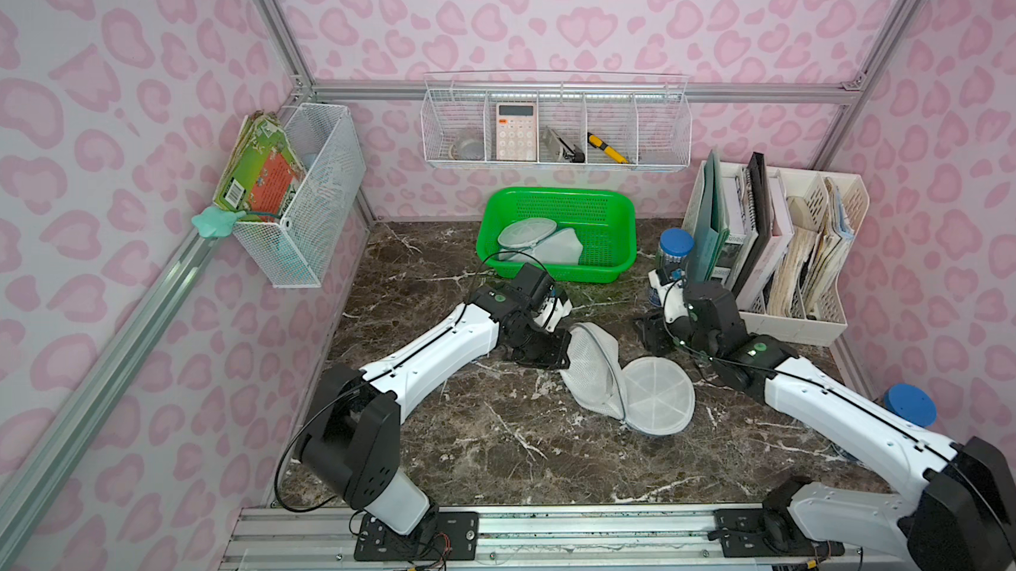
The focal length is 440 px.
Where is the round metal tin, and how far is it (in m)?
(470, 148), 0.946 m
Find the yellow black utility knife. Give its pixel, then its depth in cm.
(594, 140), 100.8 cm
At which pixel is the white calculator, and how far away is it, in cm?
(516, 141), 96.4 cm
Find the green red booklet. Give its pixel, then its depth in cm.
(263, 174), 74.8 cm
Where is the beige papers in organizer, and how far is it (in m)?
(821, 232), 0.852 m
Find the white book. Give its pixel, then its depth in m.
(779, 205), 0.890 m
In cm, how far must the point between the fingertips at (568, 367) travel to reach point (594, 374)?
6.5
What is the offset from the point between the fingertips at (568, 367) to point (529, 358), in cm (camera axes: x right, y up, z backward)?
-6.6, 3.8, 8.6
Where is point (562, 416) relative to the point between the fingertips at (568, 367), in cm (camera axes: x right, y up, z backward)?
-1.1, -11.2, -5.8
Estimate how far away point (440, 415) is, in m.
0.89
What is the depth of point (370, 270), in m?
1.13
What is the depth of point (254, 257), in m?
0.76
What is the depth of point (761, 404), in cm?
57.9
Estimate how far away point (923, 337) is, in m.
0.84
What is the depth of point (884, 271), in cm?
94.3
